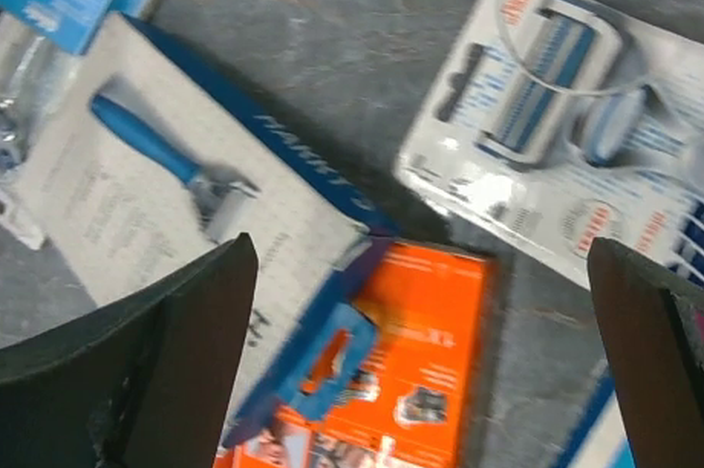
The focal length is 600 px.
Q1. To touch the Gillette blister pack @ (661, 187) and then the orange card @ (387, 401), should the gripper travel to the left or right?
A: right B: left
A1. B

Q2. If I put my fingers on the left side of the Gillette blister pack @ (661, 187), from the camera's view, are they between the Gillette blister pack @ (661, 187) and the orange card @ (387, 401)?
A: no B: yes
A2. B

